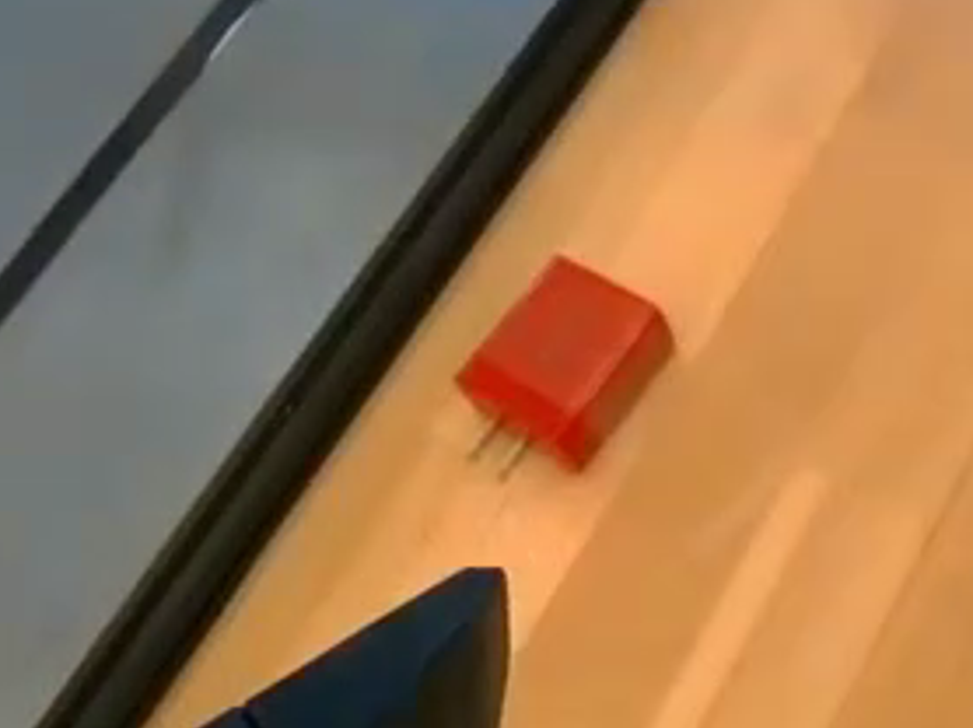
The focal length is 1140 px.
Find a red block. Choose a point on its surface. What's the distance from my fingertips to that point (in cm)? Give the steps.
Where the fingertips would meet: pixel (756, 622), depth ≈ 11.0 cm
Red block: pixel (565, 362), depth ≈ 35.7 cm
Forward = object depth - fingertip depth = 35.7 - 11.0 = 24.7 cm
Right of the fingertips ≈ -3.7 cm
Down from the fingertips ≈ -3.9 cm
Distance = √(forward² + right² + down²) = √(24.7² + (-3.7)² + (-3.9)²) = 25.3 cm
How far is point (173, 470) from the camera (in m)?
1.448
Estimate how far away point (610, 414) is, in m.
0.364
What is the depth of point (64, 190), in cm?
172.4
